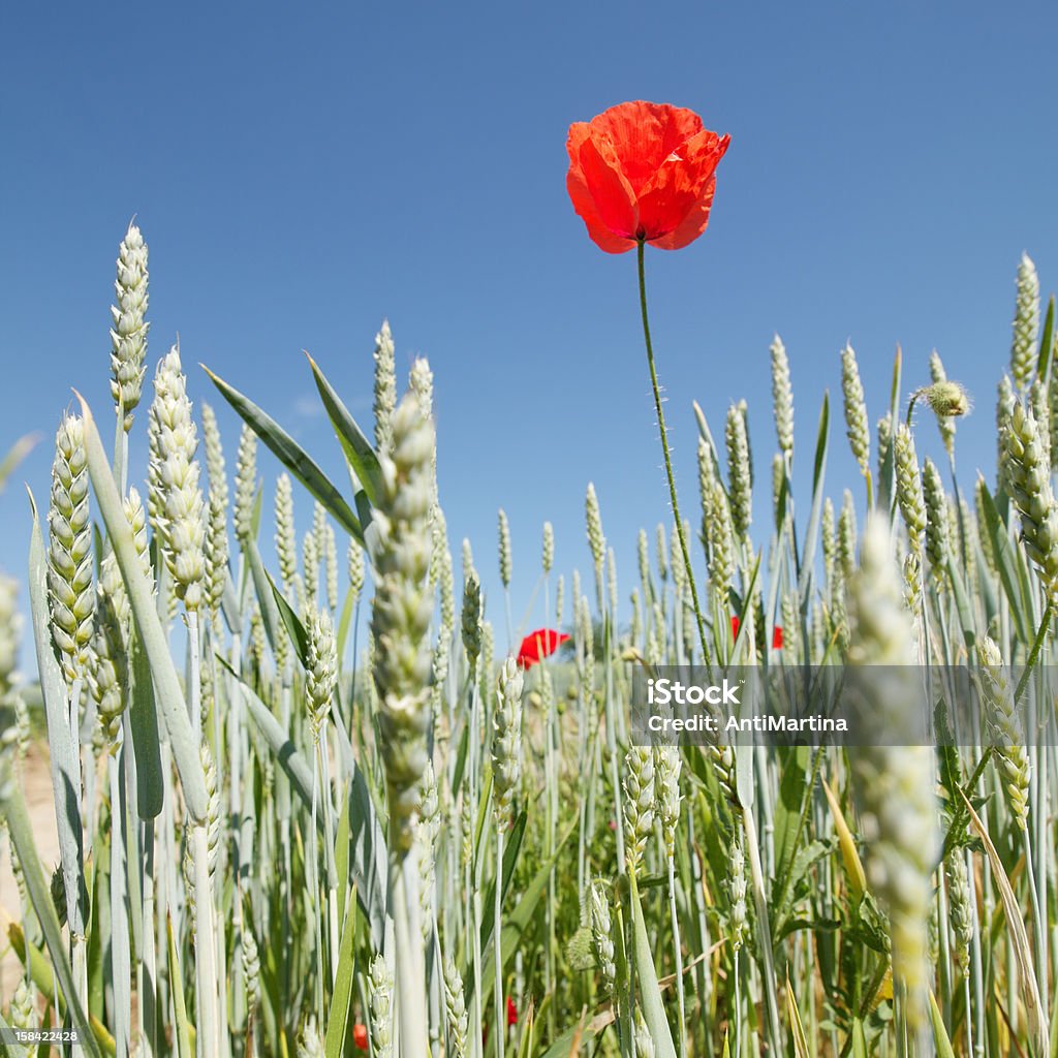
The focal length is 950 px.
required jaw opening for the red poppy flower located at column 643, row 176: 66 mm
distance between the long green leaf located at column 58, row 734 and the grass blade located at column 291, row 455: 114 mm
the green wheat ear located at column 71, row 550 est. width: 13 mm
the red poppy flower located at column 643, row 176 distance from viewpoint: 418 mm
the green wheat ear located at column 71, row 550–the red poppy flower located at column 643, row 176 distance: 282 mm
